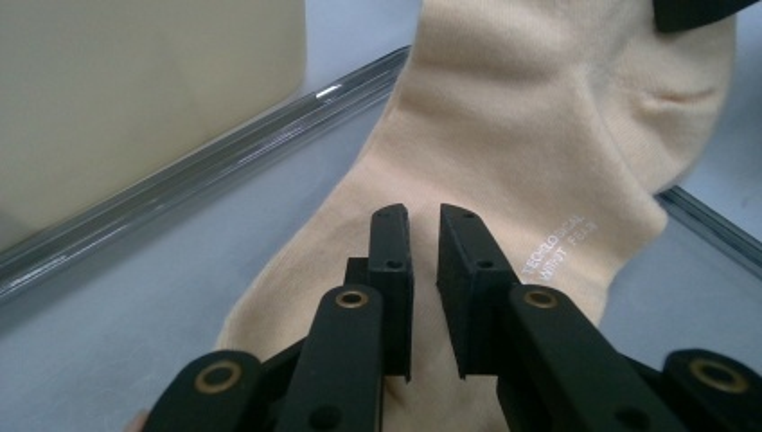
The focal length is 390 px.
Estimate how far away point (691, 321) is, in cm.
11.9
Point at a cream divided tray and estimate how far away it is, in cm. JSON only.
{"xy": [135, 76], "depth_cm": 10.4}
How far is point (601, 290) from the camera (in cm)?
10.5
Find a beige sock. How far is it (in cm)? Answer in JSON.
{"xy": [547, 121], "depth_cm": 11.4}
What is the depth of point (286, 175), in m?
0.137
